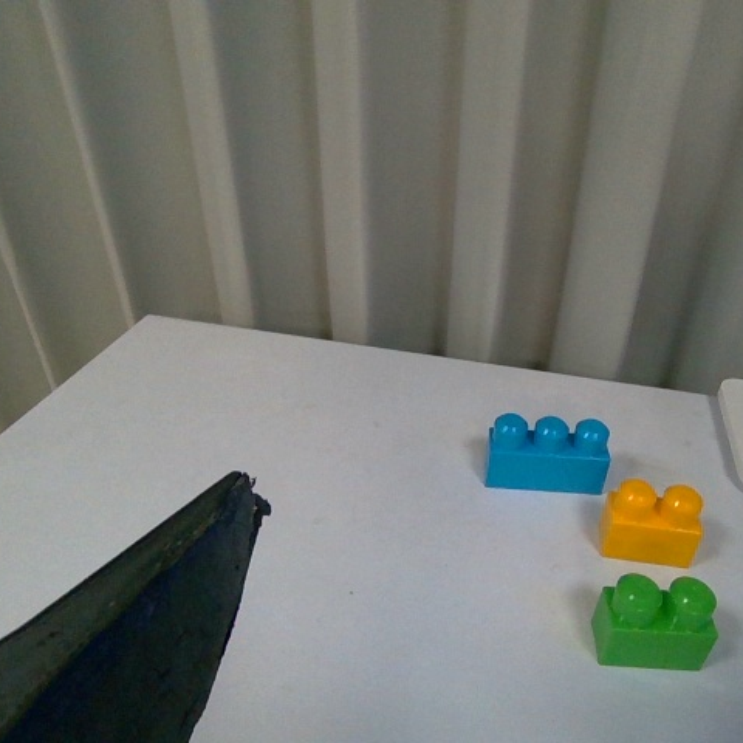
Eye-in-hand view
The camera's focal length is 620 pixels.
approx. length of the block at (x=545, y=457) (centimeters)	9.7
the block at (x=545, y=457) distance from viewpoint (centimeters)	48.8
